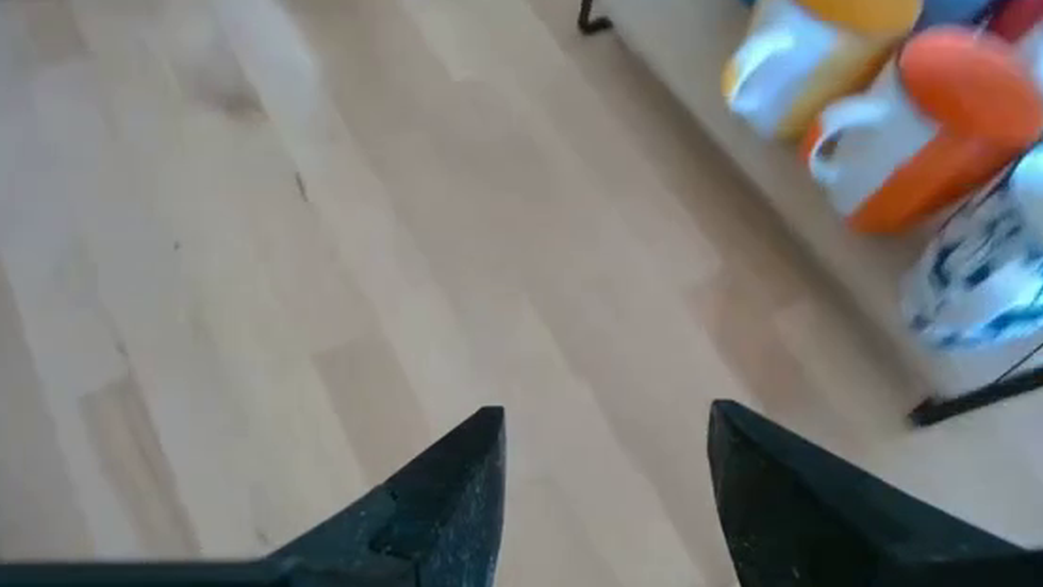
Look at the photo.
Query: Identify the direction, left or right, in which the white handle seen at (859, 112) must move to be horizontally centred in the picture. Answer in JSON.
Result: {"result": "left"}
Query: Identify the direction, left or right, in which the mug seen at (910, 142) must move to be horizontally centred in the picture. Answer in JSON.
Result: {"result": "left"}
Query: Is the mug wider than 20cm across? Answer in JSON.
Result: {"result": false}
